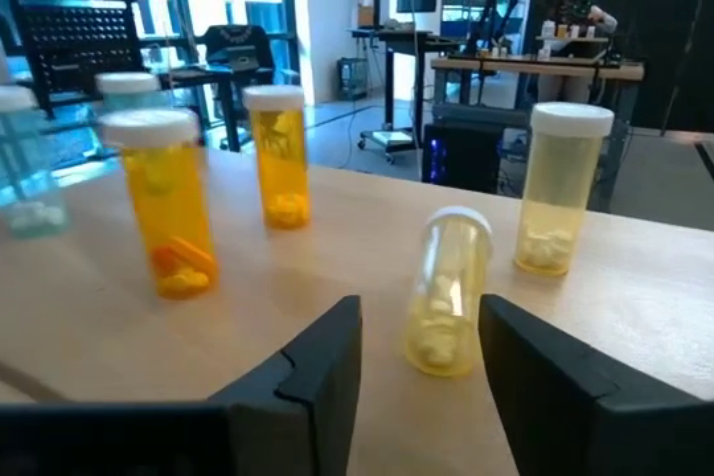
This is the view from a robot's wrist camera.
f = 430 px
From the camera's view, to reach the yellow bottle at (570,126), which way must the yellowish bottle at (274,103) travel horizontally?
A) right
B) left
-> A
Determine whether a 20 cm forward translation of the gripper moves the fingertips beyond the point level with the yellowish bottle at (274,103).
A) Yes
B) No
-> A
